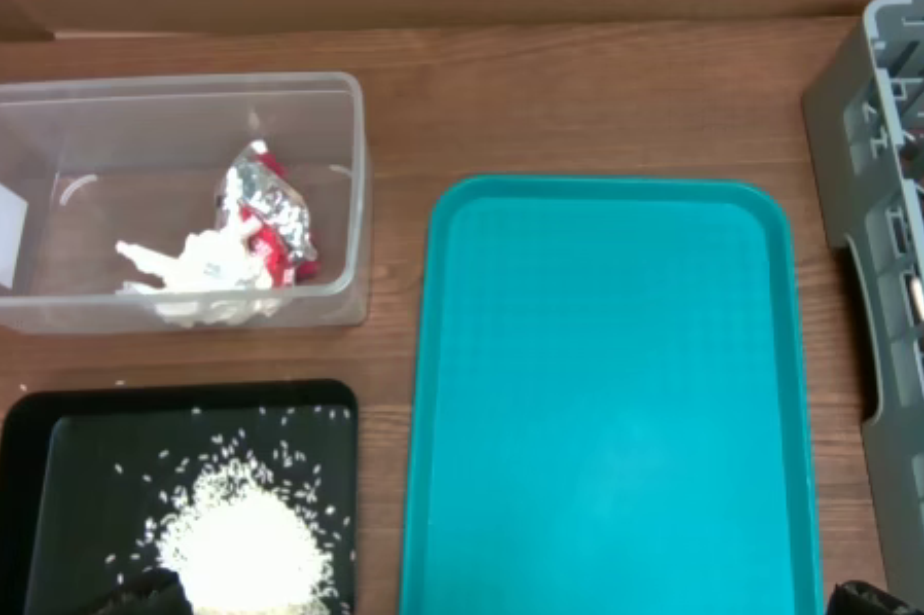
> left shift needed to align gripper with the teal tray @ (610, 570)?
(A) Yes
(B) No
B
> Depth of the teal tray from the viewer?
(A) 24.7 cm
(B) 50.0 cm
B
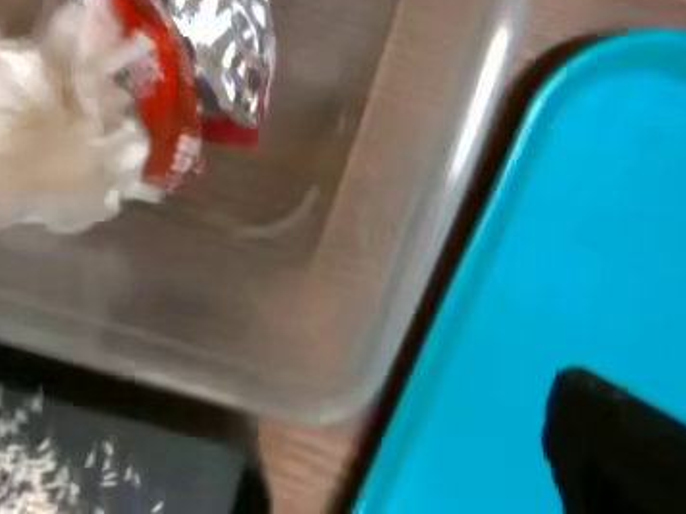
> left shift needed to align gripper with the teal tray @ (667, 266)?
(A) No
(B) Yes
A
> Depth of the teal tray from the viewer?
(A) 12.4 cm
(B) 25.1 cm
B
